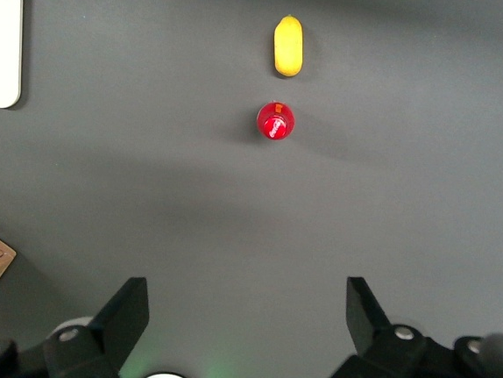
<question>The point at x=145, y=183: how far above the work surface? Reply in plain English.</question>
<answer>The point at x=145, y=183 is 0.0 centimetres above the work surface.</answer>
